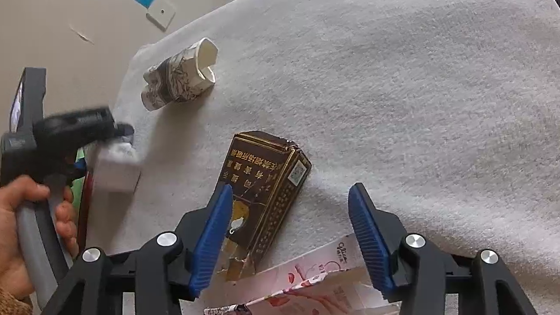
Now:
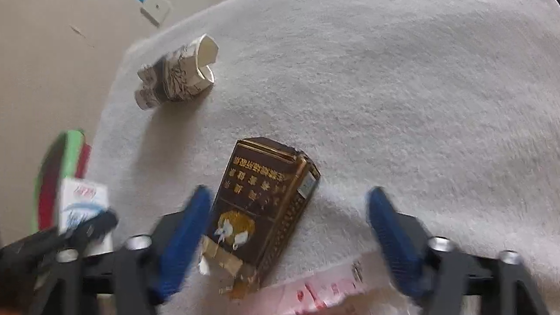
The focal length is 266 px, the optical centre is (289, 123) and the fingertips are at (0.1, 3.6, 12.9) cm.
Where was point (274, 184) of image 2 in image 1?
[267, 173]
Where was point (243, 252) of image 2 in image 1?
[238, 236]
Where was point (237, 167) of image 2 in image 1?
[234, 158]
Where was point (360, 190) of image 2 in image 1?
[348, 177]
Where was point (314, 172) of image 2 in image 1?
[304, 161]
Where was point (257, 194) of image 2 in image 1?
[252, 182]
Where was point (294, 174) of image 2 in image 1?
[285, 163]
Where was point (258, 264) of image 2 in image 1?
[251, 246]
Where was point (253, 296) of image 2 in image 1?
[249, 279]
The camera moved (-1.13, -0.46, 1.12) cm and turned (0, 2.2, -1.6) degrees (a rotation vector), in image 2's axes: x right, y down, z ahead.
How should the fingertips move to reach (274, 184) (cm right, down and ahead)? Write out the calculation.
Match in image 1: (267, 173)
Lens distortion: small
Corrected for the turn = (267, 173) rotated by (0, -2.2, 1.6) degrees = (255, 172)
Disparity in x = 255 − 274 = -19 px
Pixels from centre = 255 − 289 = -34 px
Depth = (focal length × move right − pixels from centre × move ahead) ÷ disparity = (266 × (-1.13) − (-34) × 1.12) ÷ (-19) = (-300.58 − (-38.08)) ÷ (-19) = -262.5 ÷ (-19) = 13.8 cm
Right of the camera = (x − centre x) × depth ÷ focal length = (274 − 289) × 13.8 ÷ 266 = -0.8 cm
Down from the camera = (y − centre y) × depth ÷ focal length = (184 − 123) × 13.8 ÷ 266 = 3.2 cm
Offset = (right, down, depth) − fingertips = (-0.8, 3.2, 13.8) − (0.1, 3.6, 12.9) = (-0.9, -0.4, 0.9) cm
If I closed now, would that point be between the fingertips? maybe
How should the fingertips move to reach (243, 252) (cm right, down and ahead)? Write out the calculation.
Match in image 1: (238, 236)
Lens distortion: noticeable, but triangulation still works here
Corrected for the turn = (238, 236) rotated by (0, -2.2, 1.6) degrees = (224, 235)
Disparity in x = 224 − 243 = -19 px
Pixels from centre = 224 − 289 = -65 px
Depth = (focal length × move right − pixels from centre × move ahead) ÷ disparity = (266 × (-1.13) − (-65) × 1.12) ÷ (-19) = (-300.58 − (-72.8)) ÷ (-19) = -227.78 ÷ (-19) = 12.0 cm
Right of the camera ≈ -2.3 cm
Down from the camera ≈ 6.4 cm
Offset = (right, down, depth) − fingertips = (-2.3, 6.4, 12.0) − (0.1, 3.6, 12.9) = (-2.4, 2.8, -0.9) cm
If I closed now, would that point be between the fingertips? no
